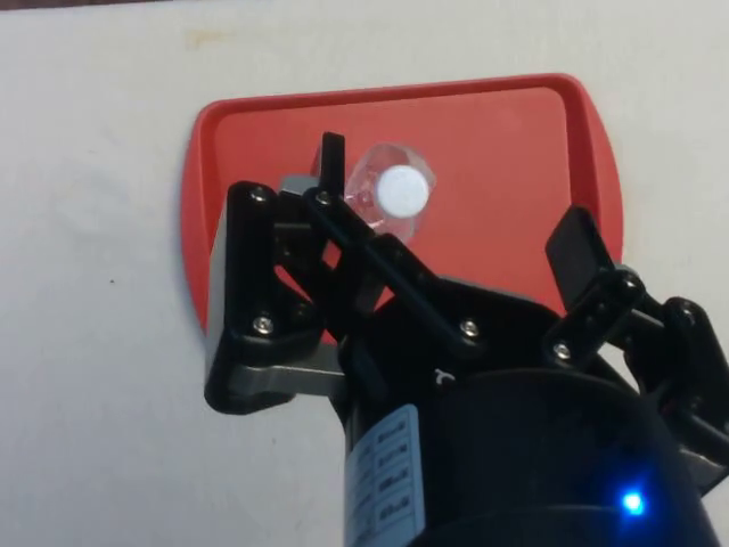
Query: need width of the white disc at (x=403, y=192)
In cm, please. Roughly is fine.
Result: I'd estimate 3 centimeters.
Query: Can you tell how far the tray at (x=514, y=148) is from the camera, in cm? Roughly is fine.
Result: I'd say 64 centimeters.
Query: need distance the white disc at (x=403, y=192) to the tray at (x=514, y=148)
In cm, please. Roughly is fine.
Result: I'd say 26 centimeters.
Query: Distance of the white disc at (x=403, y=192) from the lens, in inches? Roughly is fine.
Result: It's roughly 16 inches from the lens.
